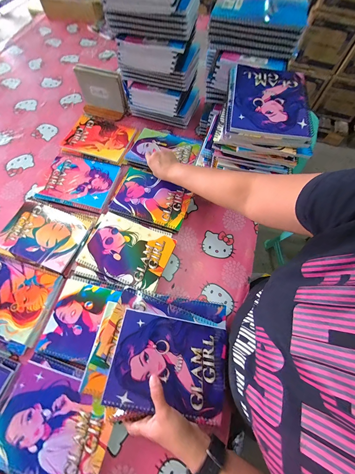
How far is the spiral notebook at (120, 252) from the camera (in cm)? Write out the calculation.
Endpoints: (87, 239), (165, 268)
Real span: about 20.2 cm
Span in the image = sqrt((165 - 87)^2 + (268 - 239)^2) = 83 px
Focal length: about 200 px
Distance = focal length * real span / span in the image = 200 * 20.2 / 83 = 48.7 cm
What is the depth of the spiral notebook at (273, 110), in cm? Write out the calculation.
Endpoints: (227, 106), (308, 106)
Real span: about 16.5 cm
Span in the image = 308 - 227 = 81 px
Distance = focal length * real span / span in the image = 200 * 16.5 / 81 = 40.7 cm
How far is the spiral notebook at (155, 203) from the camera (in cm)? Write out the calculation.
Endpoints: (116, 189), (186, 213)
Real span: about 20.6 cm
Span in the image = sqrt((186 - 116)^2 + (213 - 189)^2) = 74 px
Distance = focal length * real span / span in the image = 200 * 20.6 / 74 = 55.7 cm
